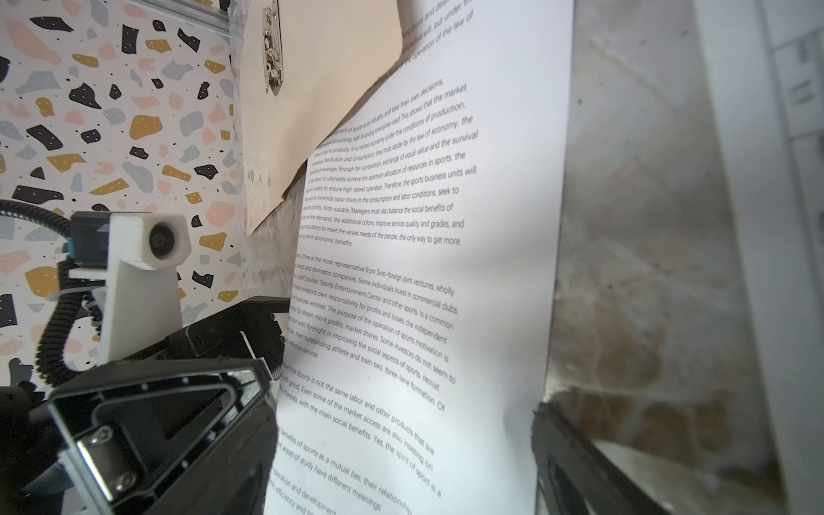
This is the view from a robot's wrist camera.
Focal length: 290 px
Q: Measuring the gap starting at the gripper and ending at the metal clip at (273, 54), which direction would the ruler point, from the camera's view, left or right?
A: Left.
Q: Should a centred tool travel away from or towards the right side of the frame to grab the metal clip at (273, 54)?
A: Away from.
